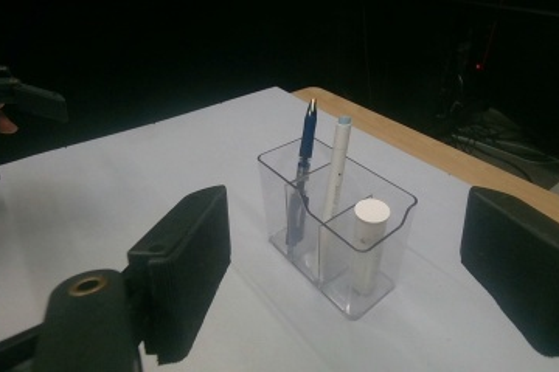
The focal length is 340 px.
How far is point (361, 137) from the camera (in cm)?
52.9
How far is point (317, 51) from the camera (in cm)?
147.8
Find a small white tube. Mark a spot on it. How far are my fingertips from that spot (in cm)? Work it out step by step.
Where the fingertips would meet: at (335, 205), depth ≈ 11.2 cm
Small white tube: at (371, 208), depth ≈ 25.7 cm
Forward = object depth - fingertip depth = 25.7 - 11.2 = 14.5 cm
Right of the fingertips ≈ 3.9 cm
Down from the fingertips ≈ 1.1 cm
Straight-line distance = √(forward² + right² + down²) = √(14.5² + 3.9² + 1.1²) = 15.1 cm
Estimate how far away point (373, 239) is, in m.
0.253
